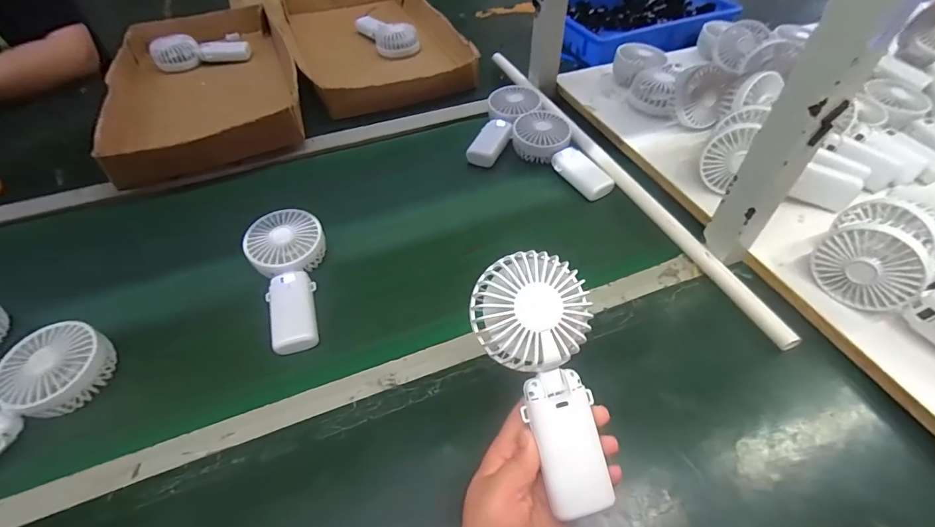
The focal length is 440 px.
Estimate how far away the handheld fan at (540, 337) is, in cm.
31.1
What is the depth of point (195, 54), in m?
0.863
